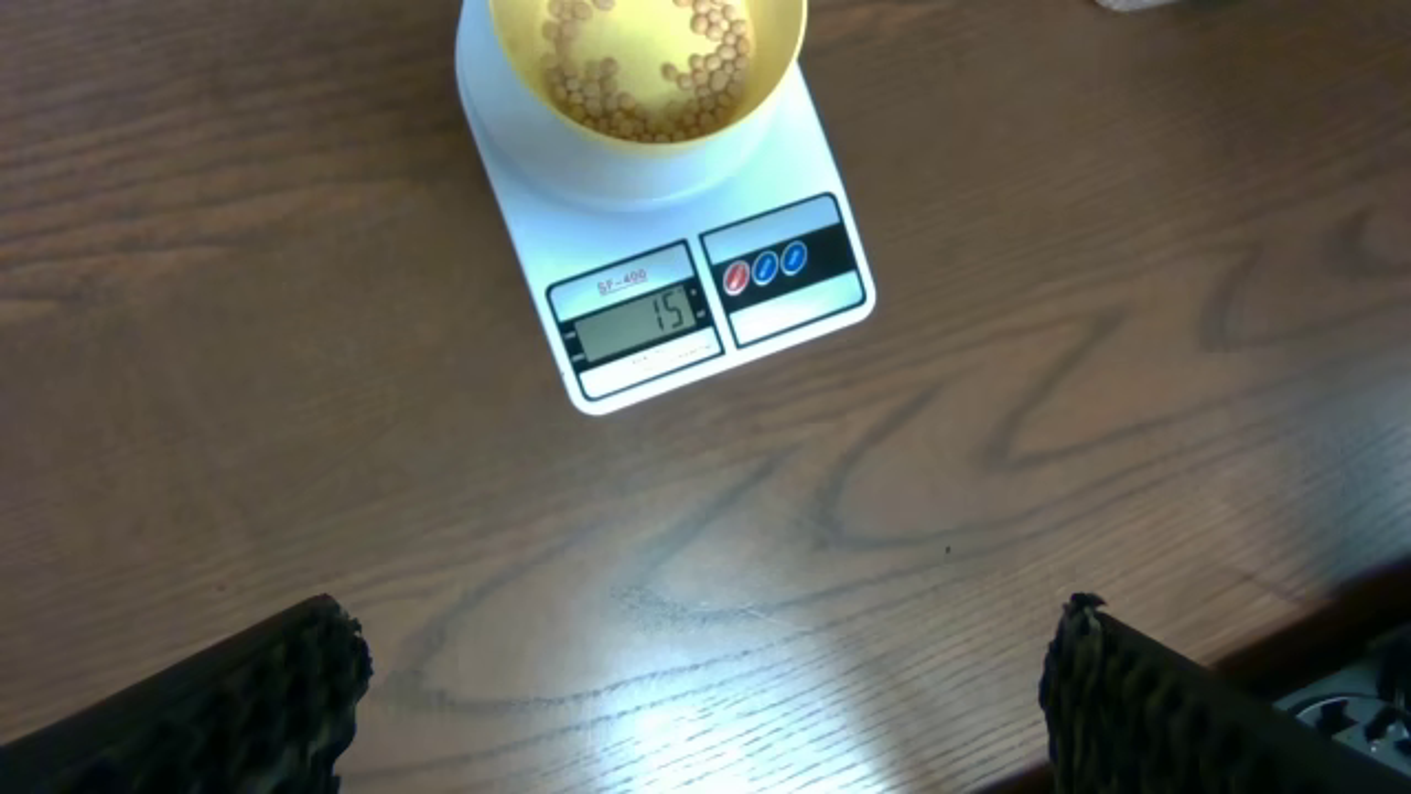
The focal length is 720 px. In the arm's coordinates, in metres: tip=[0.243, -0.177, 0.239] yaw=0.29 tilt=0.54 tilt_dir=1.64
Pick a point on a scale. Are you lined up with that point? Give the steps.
Scale: at (693, 261)
Where the gripper would land: (639, 506)
Offset right in the image: about 0.022 m
Offset up in the image: about 0.112 m
Image right, in the arm's axes = (cos(yaw), sin(yaw)) = (cos(0.29), sin(0.29)) = (0.958, 0.286)
Image up, in the arm's axes = (-sin(yaw), cos(yaw)) = (-0.286, 0.958)
Move = offset right * image right + offset up * image up = 0.022 * (0.958, 0.286) + 0.112 * (-0.286, 0.958) = (-0.011, 0.114) m
Goal = tip + move = (0.243, -0.177) + (-0.011, 0.114) = (0.232, -0.063) m
Distance to move = sqrt((-0.011)^2 + 0.114^2) = 0.115 m
Lined up (within 0.02 m)? 0.115 >= 0.02, so no
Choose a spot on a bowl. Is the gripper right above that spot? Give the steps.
Bowl: at (640, 34)
Where the gripper would land: (639, 506)
Offset right in the image: about -0.004 m
Offset up in the image: about 0.204 m
Image right, in the arm's axes = (cos(yaw), sin(yaw)) = (cos(0.29), sin(0.29)) = (0.958, 0.286)
Image up, in the arm's axes = (-sin(yaw), cos(yaw)) = (-0.286, 0.958)
Move = offset right * image right + offset up * image up = -0.004 * (0.958, 0.286) + 0.204 * (-0.286, 0.958) = (-0.062, 0.194) m
Goal = tip + move = (0.243, -0.177) + (-0.062, 0.194) = (0.181, 0.017) m
Distance to move = sqrt((-0.062)^2 + 0.194^2) = 0.204 m
Lined up (within 0.02 m)? 0.204 >= 0.02, so no
